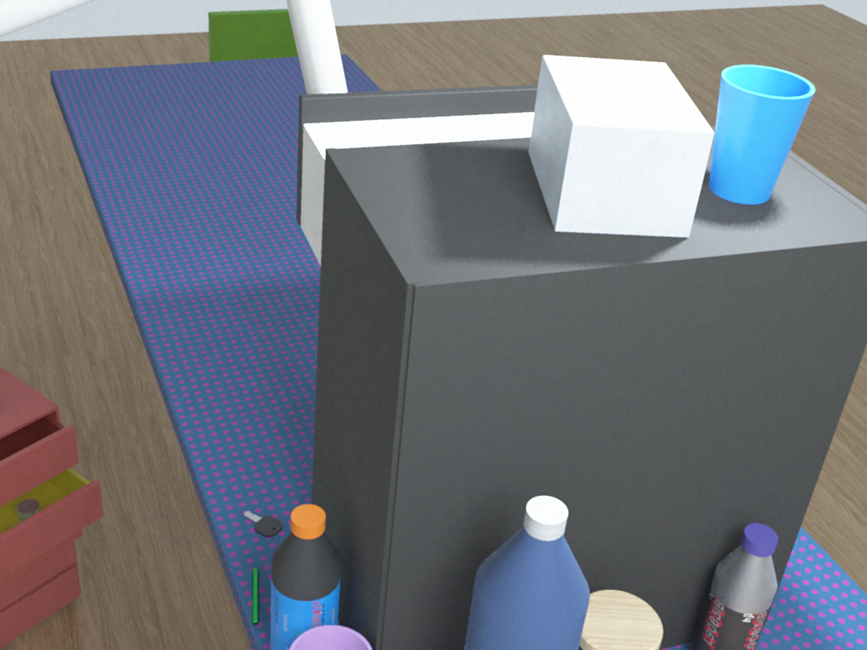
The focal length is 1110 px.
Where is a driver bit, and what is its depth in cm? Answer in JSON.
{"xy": [255, 597], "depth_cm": 110.8}
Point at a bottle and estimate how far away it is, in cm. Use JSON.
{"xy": [740, 594], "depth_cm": 100.4}
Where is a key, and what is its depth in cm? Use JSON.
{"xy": [265, 524], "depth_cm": 120.1}
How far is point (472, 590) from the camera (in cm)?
96.1
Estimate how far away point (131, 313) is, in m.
3.166
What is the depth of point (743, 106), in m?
0.879
